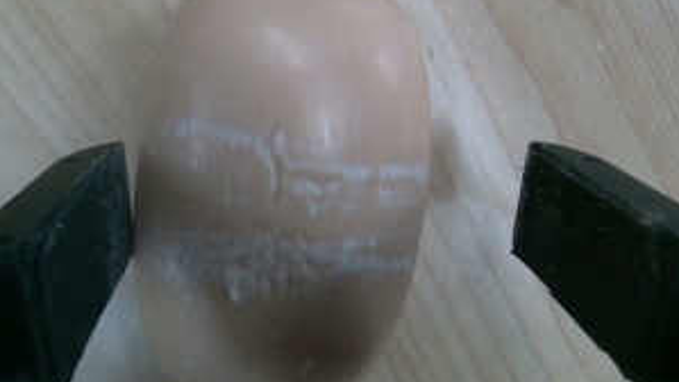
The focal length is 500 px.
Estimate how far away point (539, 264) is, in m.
0.090
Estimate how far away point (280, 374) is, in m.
0.086
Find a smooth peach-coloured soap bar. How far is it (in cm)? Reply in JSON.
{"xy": [282, 185], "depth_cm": 7.9}
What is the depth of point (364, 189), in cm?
8.2
